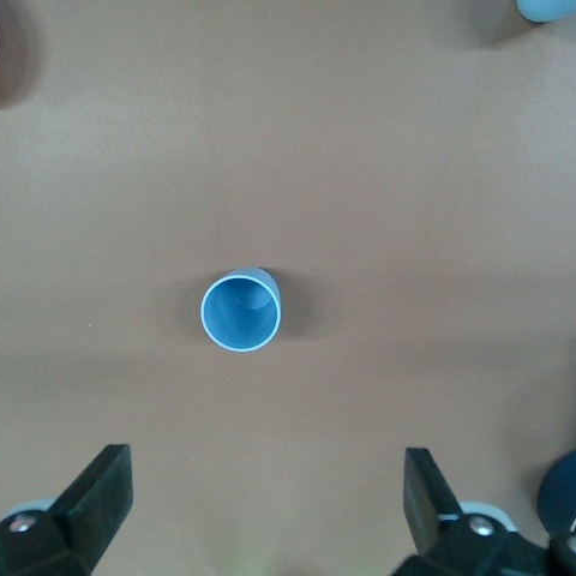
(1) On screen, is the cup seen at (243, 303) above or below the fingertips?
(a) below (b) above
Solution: b
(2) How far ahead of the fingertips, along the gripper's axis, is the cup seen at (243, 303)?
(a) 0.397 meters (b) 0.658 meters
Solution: a
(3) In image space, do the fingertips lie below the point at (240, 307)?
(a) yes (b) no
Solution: a
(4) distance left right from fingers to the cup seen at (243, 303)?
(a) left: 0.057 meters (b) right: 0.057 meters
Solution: a
